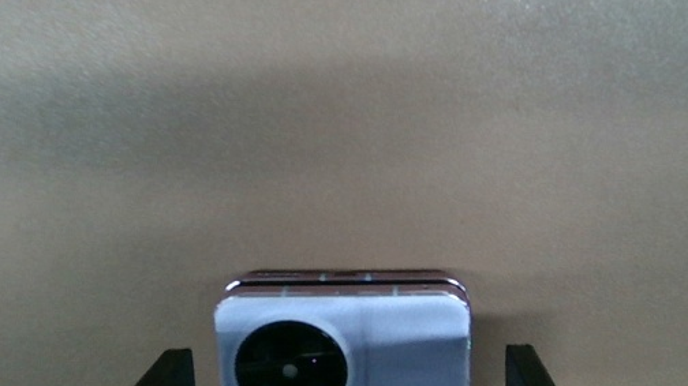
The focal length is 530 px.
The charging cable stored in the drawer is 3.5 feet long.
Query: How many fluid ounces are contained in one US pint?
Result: 16 US fluid ounces
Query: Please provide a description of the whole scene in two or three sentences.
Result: A pale silvery device resembling a folding phone, with a large round black camera area, is partly visible at the bottom edge of the image. It is set against a plain, brownish-beige surface with soft shadows. The dark tips of a gripper appear on either side of it.
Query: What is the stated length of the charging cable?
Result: 3.5 feet
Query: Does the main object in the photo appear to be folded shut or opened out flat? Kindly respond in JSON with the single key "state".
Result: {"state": "folded shut"}
